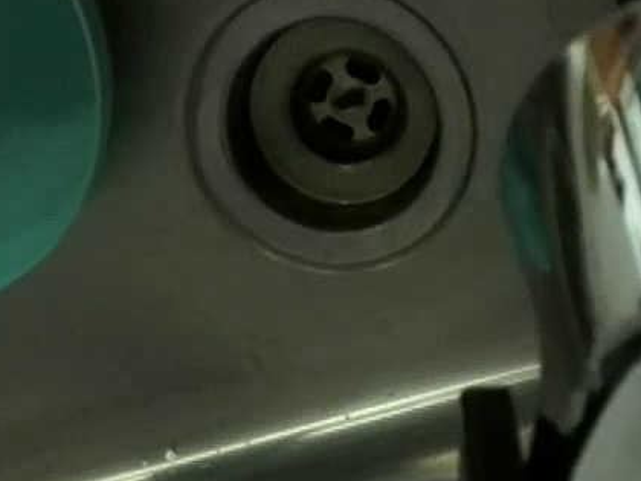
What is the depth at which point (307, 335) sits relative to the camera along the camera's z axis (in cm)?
48.2

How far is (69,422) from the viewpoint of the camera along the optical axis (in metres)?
0.514

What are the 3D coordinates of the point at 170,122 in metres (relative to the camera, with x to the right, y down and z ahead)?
(-0.059, -0.046, 0.462)

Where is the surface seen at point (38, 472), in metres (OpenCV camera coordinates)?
(-0.128, 0.107, 0.523)

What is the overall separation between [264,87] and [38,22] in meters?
0.085

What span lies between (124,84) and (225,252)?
0.255ft

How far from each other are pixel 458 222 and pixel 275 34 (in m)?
0.103

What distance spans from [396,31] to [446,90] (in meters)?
0.030

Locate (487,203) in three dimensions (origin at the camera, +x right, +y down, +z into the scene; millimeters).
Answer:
(68, -15, 451)

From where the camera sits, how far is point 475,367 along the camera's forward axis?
471 millimetres

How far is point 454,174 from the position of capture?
17.69 inches

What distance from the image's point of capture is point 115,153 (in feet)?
1.539

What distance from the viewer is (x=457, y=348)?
472 mm

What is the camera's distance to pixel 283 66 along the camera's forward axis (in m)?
0.447

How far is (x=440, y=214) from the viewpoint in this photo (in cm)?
45.6

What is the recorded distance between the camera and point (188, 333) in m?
0.491
